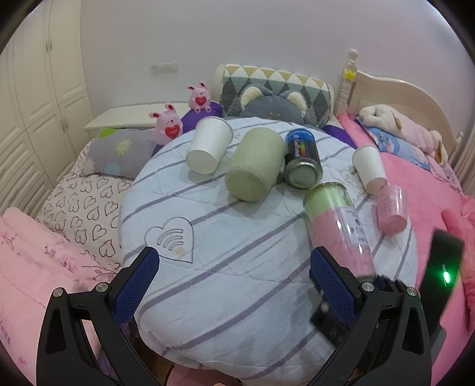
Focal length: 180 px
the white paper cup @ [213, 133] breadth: 56 millimetres
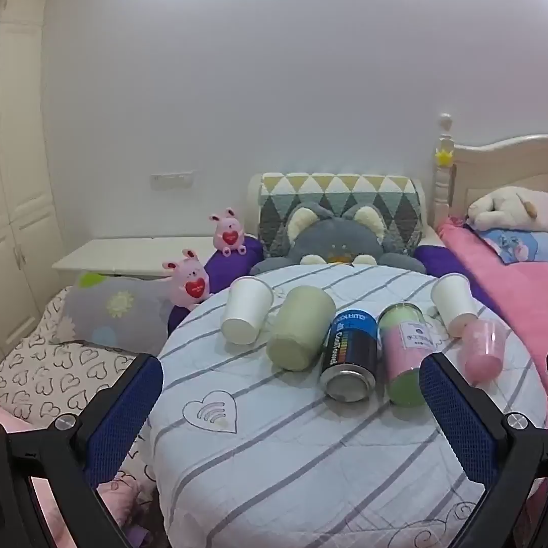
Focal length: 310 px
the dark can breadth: 60 millimetres
